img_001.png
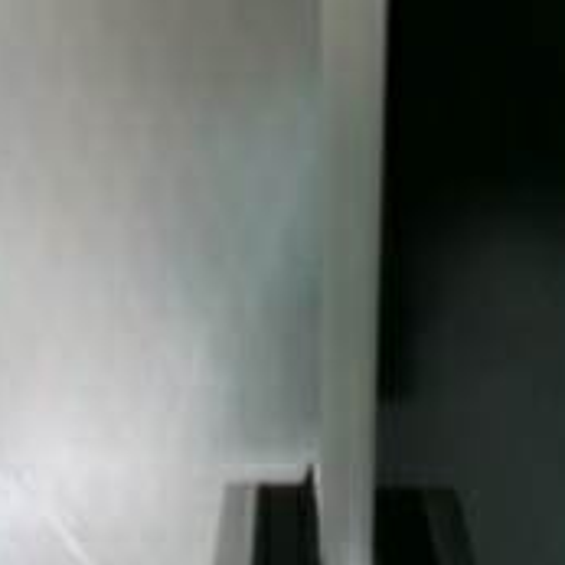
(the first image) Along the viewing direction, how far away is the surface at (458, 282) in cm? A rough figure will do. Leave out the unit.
10
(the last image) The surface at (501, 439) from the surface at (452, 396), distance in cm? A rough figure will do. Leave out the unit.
1
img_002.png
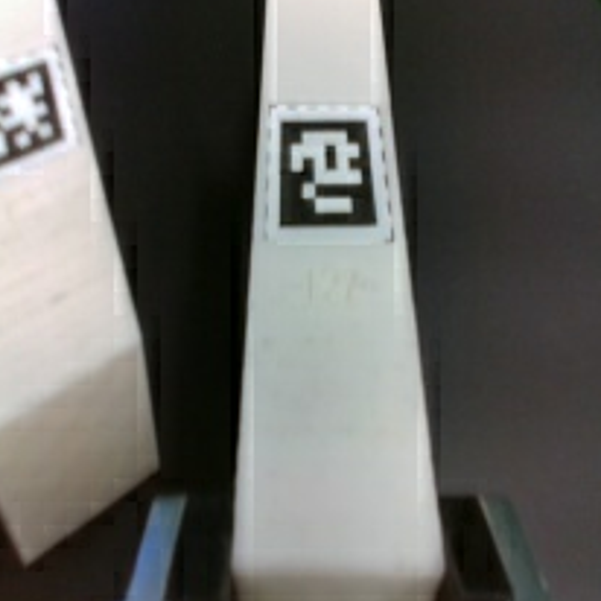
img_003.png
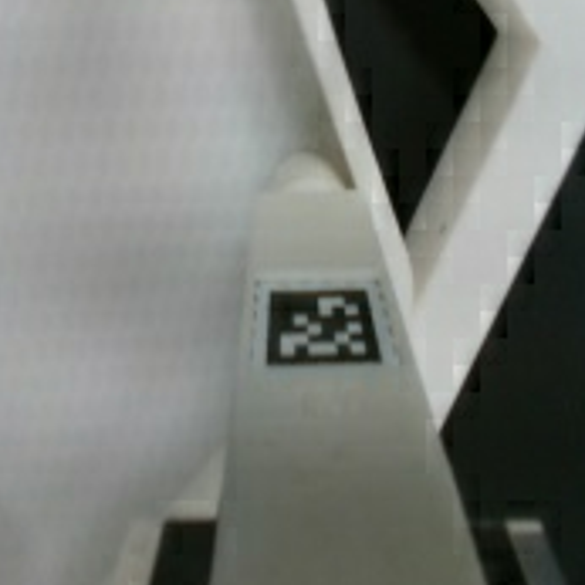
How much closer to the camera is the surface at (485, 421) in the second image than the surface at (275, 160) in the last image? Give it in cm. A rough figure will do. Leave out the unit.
5
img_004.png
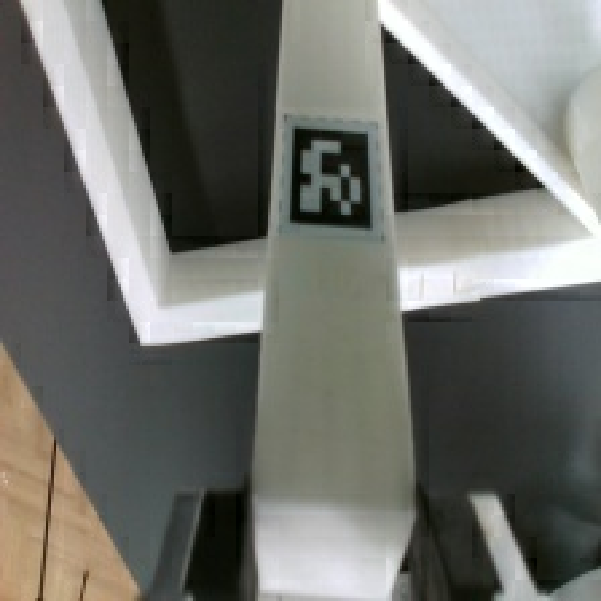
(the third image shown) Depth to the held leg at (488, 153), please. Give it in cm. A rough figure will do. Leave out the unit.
15
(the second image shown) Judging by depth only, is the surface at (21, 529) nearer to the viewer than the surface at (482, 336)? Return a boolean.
True
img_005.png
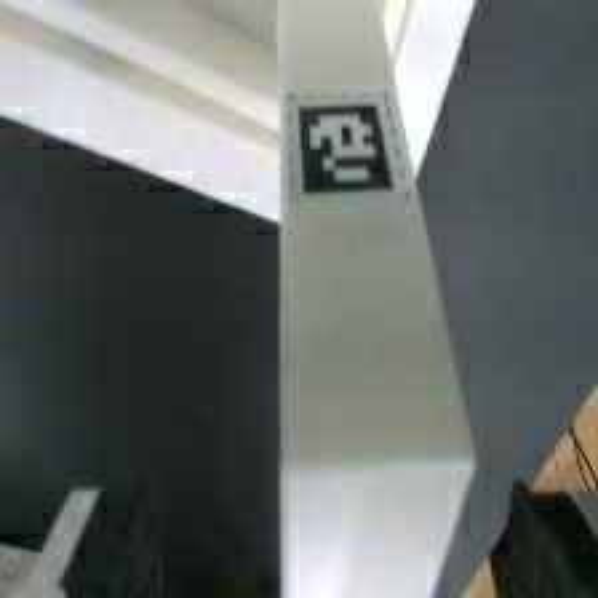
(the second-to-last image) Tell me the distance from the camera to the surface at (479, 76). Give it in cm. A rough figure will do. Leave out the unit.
22
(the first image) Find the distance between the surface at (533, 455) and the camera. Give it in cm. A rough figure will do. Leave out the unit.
10
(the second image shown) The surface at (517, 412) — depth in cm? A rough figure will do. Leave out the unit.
13
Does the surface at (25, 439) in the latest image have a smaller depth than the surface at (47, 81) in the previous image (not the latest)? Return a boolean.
False
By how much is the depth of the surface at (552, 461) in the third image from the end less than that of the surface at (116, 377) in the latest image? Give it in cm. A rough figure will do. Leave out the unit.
6
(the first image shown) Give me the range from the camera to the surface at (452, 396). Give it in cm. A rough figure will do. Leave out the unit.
10
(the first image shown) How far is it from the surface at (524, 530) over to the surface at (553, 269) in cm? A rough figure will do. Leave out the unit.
3
